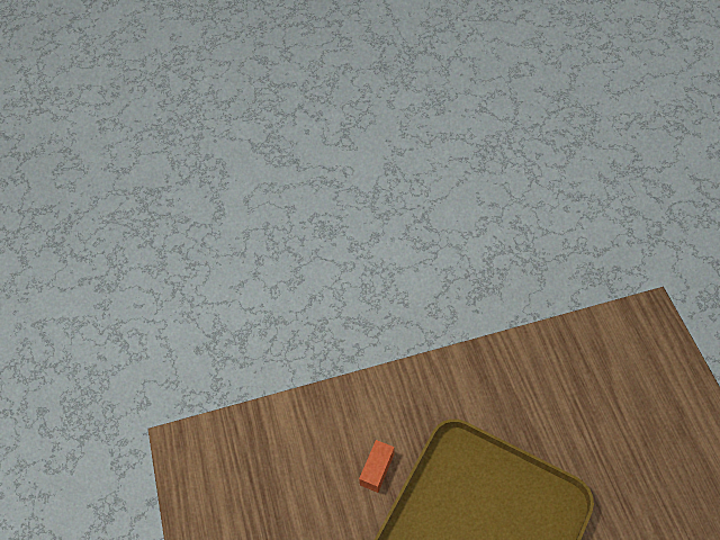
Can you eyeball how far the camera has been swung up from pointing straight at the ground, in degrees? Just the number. 32
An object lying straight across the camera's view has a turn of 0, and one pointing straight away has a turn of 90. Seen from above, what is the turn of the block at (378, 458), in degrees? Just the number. 67
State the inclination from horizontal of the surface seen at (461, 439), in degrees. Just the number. 0
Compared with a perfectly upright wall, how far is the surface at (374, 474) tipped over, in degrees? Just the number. 89
